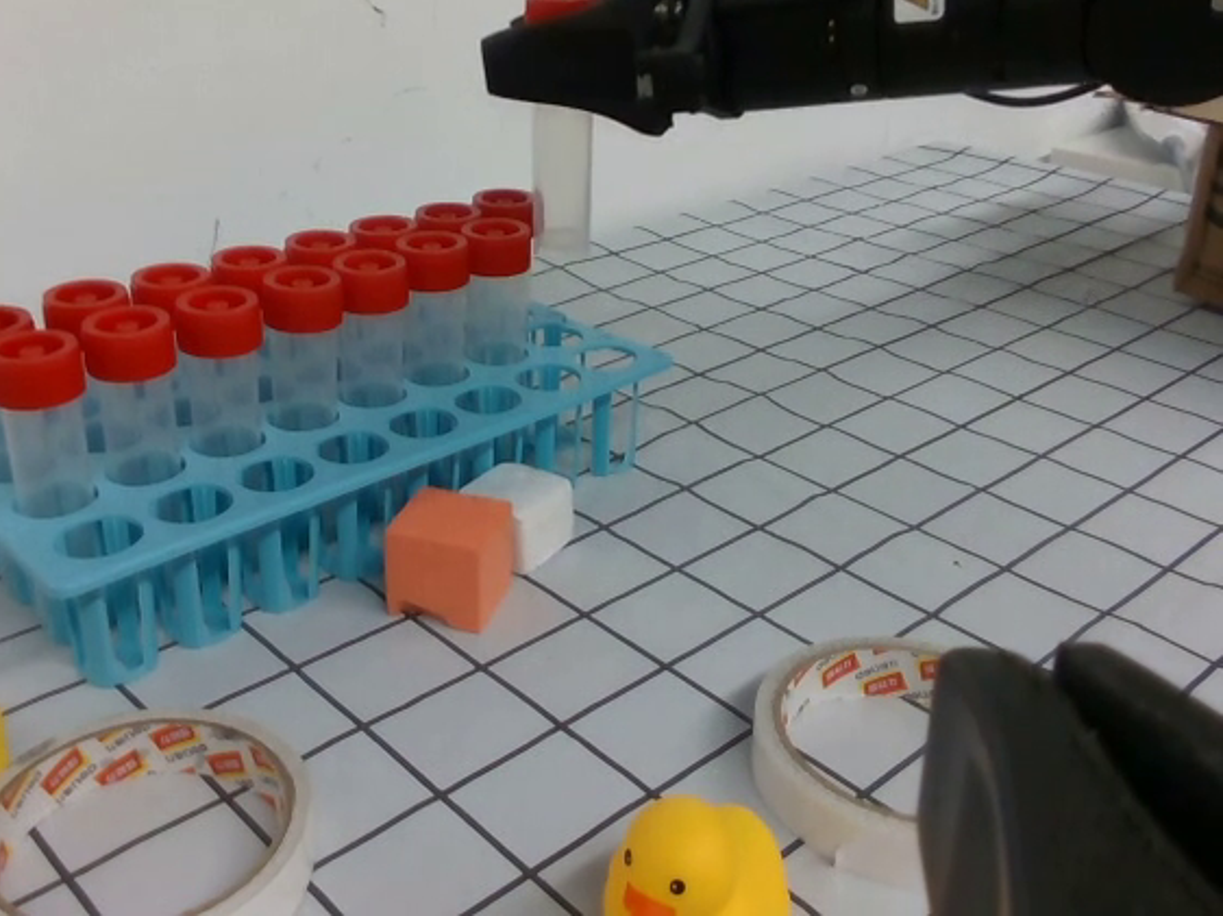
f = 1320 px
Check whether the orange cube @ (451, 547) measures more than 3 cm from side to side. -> yep
